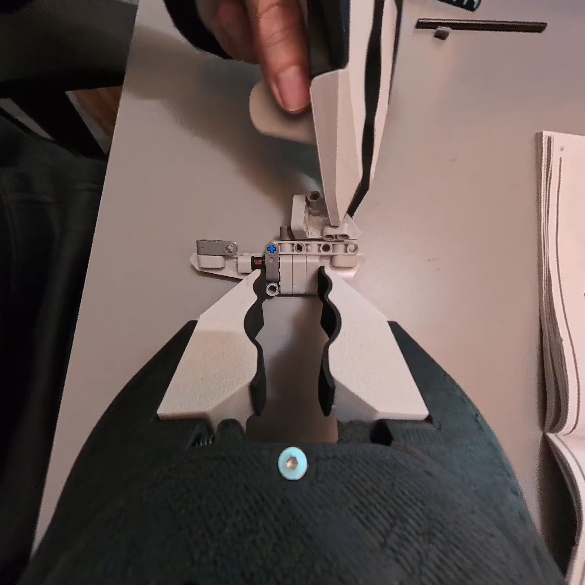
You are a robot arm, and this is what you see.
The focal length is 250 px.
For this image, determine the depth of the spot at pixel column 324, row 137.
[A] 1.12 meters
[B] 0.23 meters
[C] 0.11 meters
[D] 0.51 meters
[C]

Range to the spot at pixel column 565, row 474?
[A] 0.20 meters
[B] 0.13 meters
[B]

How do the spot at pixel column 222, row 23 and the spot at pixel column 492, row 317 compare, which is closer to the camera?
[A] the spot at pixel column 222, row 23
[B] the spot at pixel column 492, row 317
[A]

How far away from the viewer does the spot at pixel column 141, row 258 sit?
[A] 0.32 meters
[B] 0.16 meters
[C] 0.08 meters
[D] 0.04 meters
[B]

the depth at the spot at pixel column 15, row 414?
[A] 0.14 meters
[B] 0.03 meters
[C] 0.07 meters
[A]

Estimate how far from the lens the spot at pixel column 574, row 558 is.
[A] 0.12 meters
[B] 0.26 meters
[A]

